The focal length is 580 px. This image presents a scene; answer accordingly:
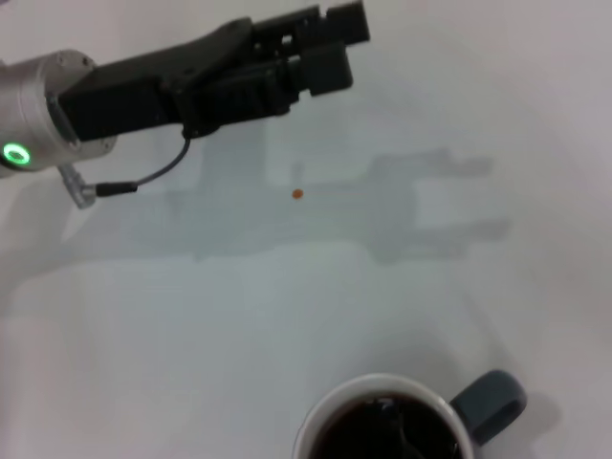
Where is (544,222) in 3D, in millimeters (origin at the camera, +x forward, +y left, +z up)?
(375, -149, 6)

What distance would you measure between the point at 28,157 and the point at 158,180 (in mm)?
173

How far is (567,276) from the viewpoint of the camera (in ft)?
1.159

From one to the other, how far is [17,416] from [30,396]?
15mm

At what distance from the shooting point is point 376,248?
0.394 meters

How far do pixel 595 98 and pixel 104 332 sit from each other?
15.16 inches

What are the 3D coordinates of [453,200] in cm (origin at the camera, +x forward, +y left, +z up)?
(40.1, -9.8, 2.1)

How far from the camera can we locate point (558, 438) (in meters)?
0.310

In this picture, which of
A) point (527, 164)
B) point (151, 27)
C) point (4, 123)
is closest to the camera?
point (4, 123)

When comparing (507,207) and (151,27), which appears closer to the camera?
(507,207)

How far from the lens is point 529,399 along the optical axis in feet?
1.061

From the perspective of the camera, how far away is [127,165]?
0.491m

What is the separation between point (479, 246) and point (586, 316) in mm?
75

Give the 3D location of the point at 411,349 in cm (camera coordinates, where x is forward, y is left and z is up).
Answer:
(35.2, -6.0, -7.2)

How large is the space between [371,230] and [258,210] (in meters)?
0.089

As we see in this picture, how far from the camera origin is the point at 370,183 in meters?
0.424

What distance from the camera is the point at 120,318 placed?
0.413 metres

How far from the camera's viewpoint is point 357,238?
1.317 feet

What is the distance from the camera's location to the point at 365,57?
1.626 feet

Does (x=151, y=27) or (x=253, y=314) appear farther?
(x=151, y=27)

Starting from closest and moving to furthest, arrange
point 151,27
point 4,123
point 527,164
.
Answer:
point 4,123
point 527,164
point 151,27

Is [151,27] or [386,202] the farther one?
[151,27]

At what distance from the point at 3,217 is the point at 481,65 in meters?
0.414
